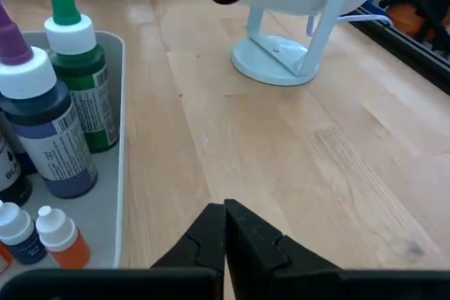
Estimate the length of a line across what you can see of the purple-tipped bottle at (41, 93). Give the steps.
Actual size: about 3.2 cm
Edges: (5, 113), (62, 82)
Size in pixels = sqrt((62 - 5)^2 + (113 - 82)^2) = 65 px
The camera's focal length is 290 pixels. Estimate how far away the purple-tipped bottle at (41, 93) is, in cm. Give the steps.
Distance = focal length * actual size / size in pixels = 290 * 3.2 / 65 = 14.3 cm
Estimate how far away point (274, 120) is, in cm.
27.5
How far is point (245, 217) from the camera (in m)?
0.09
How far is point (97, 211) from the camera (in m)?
0.20
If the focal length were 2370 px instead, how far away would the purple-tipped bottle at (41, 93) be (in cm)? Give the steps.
Distance = focal length * actual size / size in pixels = 2370 * 3.2 / 65 = 116.7 cm
